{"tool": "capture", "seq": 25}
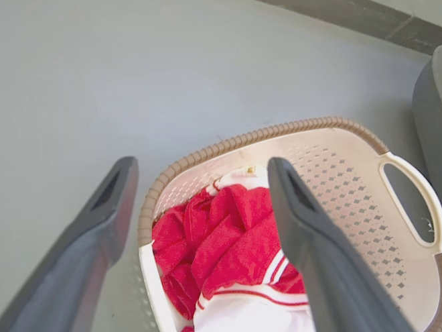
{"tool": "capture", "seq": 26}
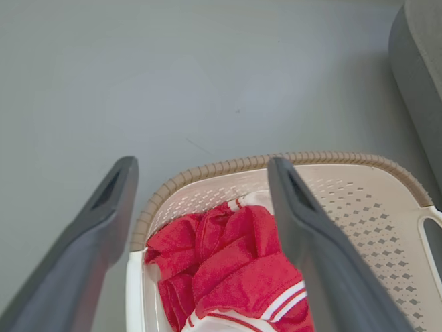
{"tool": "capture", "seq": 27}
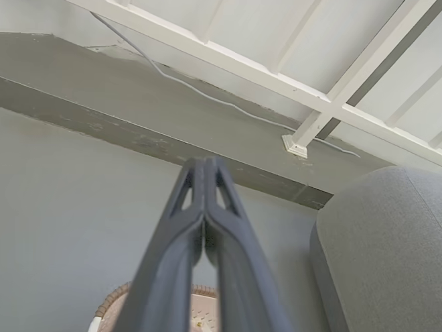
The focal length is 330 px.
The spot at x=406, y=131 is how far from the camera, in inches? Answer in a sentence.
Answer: As far as I can tell, the spot at x=406, y=131 is 41.5 inches from the camera.
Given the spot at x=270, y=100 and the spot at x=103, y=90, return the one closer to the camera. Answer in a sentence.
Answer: Looking at the spot at x=270, y=100 and the spot at x=103, y=90, what sits nearer the lens is the spot at x=103, y=90.
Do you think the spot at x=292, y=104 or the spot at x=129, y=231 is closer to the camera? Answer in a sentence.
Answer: Comparing how far the spot at x=292, y=104 and the spot at x=129, y=231 are from the camera, the nearer is the spot at x=129, y=231.
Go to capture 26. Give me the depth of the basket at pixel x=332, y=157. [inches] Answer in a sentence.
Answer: The photo places the basket at pixel x=332, y=157 at a depth of 12.4 inches.
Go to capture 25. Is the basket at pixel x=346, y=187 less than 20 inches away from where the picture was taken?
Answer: Yep
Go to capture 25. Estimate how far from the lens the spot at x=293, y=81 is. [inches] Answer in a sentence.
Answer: The spot at x=293, y=81 sits 22.0 inches from the camera.
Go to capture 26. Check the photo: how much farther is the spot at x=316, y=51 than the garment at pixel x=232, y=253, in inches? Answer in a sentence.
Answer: The depth offset of the spot at x=316, y=51 relative to the garment at pixel x=232, y=253 is 8.8 inches.
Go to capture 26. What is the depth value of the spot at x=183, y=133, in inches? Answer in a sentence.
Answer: From where the picture was taken, the spot at x=183, y=133 is about 16.6 inches away.
